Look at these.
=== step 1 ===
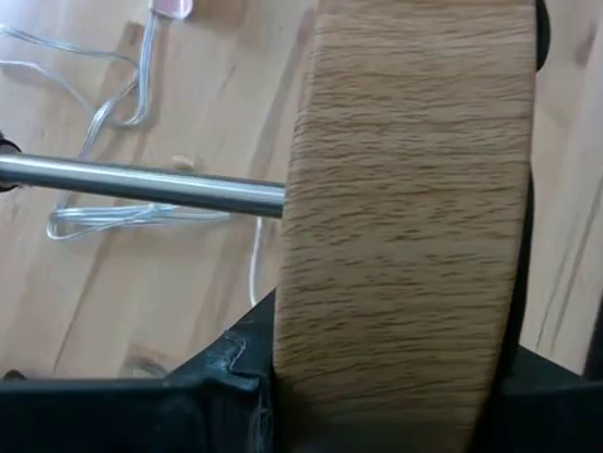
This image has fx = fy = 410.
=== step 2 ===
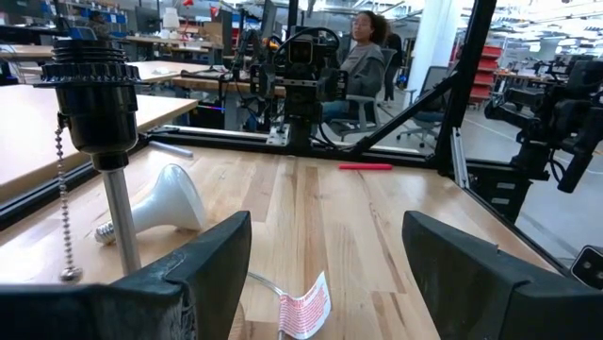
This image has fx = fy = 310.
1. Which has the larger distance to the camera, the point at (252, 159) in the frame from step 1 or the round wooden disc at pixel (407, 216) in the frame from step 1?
point at (252, 159) in the frame from step 1
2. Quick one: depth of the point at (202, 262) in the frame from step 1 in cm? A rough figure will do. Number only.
31
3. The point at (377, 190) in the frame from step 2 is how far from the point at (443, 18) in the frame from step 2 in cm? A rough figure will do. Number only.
336
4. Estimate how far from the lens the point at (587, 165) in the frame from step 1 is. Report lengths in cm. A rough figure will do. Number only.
31
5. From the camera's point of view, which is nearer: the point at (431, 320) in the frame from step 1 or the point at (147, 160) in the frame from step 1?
point at (431, 320) in the frame from step 1
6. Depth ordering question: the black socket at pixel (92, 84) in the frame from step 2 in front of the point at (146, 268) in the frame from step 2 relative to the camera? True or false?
false
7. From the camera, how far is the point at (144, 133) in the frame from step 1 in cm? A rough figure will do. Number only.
32
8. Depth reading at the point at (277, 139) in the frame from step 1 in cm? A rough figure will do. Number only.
32
